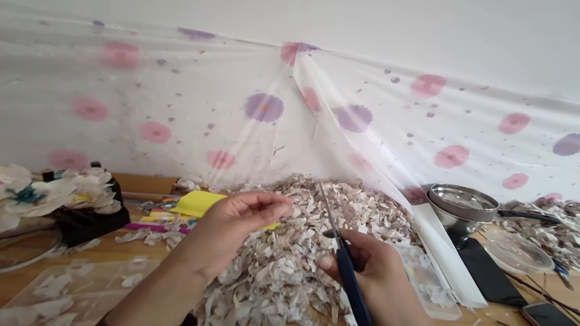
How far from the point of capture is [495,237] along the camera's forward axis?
0.561 meters

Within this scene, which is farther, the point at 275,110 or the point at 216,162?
the point at 216,162

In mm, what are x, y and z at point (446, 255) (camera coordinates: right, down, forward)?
(336, 260, 468)

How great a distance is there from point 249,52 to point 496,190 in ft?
2.861

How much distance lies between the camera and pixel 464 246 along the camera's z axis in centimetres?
60.4

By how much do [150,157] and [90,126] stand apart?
163 millimetres

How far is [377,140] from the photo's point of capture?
53.2 cm

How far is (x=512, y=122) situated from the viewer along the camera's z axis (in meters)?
0.482

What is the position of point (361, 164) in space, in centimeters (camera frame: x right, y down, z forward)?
(17.1, 0.3, 49.4)

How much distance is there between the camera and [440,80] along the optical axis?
421 mm

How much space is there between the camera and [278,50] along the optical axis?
1.347 feet

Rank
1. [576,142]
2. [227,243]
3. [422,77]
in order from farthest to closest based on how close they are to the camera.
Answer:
[576,142] > [422,77] > [227,243]

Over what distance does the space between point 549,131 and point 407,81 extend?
1.513 ft

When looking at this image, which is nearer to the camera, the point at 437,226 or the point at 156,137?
the point at 437,226

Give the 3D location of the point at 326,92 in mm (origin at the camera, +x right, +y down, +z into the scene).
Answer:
(82, -212, 447)

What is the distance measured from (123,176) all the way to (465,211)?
2.950ft

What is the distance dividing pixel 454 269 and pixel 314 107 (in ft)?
1.724

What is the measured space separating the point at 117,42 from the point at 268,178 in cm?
52.1

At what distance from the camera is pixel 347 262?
8.67 inches

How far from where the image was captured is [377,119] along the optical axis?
498mm

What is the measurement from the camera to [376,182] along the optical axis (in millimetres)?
510

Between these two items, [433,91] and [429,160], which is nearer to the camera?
[433,91]

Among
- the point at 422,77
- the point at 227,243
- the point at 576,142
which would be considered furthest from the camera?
the point at 576,142
